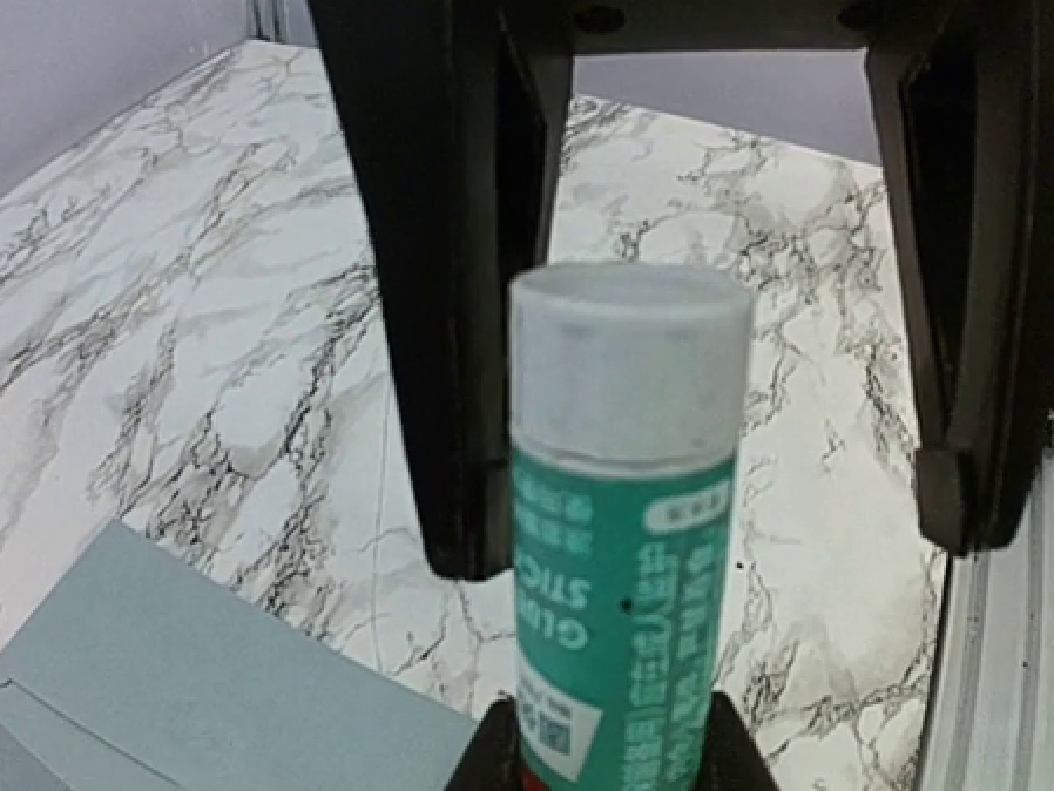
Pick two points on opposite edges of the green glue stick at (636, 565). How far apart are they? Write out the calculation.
Physical size ≈ 1.7 cm
Edge pixels: (515, 565), (724, 565)
Apparent size = 724 - 515 = 209 px
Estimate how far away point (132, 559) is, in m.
0.302
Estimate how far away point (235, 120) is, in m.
0.599
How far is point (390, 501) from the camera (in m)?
0.340
